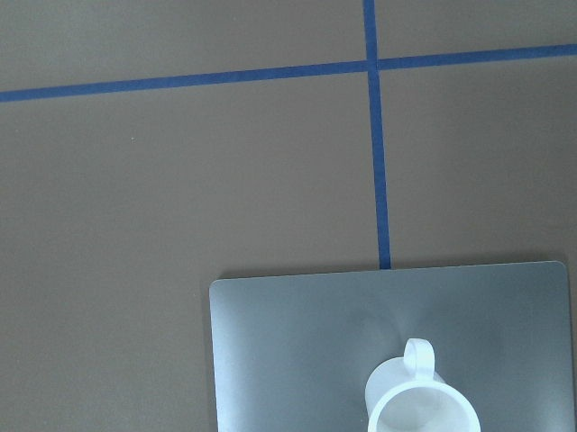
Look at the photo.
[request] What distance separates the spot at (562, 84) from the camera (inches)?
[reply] Around 14.2 inches.
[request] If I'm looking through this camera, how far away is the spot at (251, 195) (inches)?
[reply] Around 15.0 inches.
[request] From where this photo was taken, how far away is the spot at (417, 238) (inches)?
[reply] Around 14.6 inches.
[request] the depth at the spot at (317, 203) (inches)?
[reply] Around 14.9 inches.
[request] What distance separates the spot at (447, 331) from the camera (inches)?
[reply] Around 14.2 inches.
